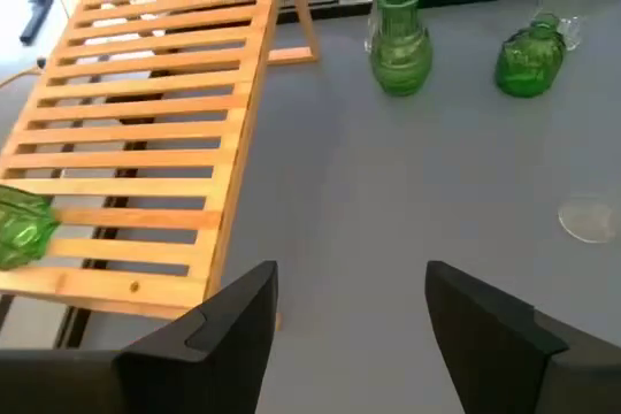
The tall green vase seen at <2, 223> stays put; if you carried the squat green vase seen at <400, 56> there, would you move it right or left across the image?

Left

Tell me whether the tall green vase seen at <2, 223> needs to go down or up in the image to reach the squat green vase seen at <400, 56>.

Up

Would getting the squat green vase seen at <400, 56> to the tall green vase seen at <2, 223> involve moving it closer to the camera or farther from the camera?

Closer

